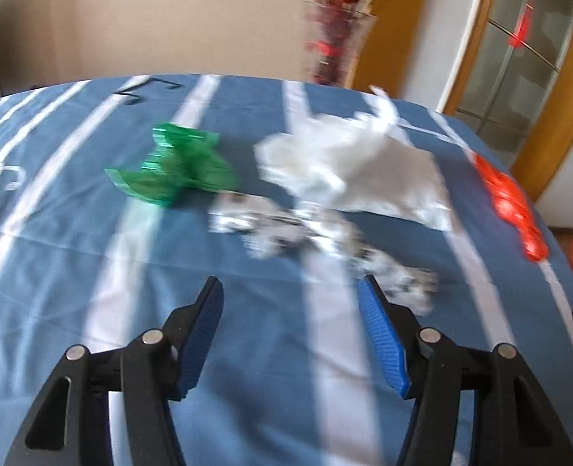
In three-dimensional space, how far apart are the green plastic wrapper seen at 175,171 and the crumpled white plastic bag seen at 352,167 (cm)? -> 13.2 cm
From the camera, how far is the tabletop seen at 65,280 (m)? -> 0.144 m
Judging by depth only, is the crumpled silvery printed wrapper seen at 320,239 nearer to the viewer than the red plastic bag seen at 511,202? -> yes
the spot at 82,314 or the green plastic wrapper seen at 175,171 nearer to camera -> the spot at 82,314
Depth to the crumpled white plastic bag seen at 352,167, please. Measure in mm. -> 198 mm
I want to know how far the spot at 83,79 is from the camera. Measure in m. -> 0.675 m
